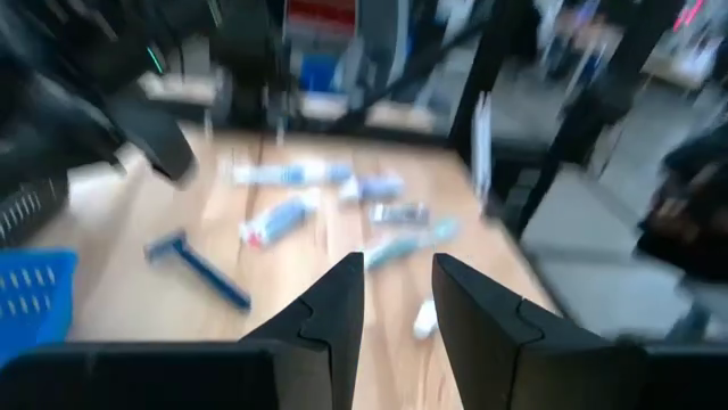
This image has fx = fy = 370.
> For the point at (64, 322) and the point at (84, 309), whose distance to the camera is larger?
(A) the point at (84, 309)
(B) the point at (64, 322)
(A) the point at (84, 309)
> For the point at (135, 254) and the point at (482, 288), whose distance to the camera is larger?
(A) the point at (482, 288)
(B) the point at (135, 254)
(B) the point at (135, 254)
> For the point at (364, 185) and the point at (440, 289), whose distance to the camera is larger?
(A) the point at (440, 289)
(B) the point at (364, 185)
(B) the point at (364, 185)
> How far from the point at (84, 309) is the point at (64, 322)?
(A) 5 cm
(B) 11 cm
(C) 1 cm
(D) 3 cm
(A) 5 cm
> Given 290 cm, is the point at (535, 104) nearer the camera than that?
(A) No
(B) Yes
(A) No
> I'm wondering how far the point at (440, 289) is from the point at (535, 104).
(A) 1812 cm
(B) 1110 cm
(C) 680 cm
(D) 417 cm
(D) 417 cm
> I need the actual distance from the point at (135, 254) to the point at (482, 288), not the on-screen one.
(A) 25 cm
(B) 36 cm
(B) 36 cm
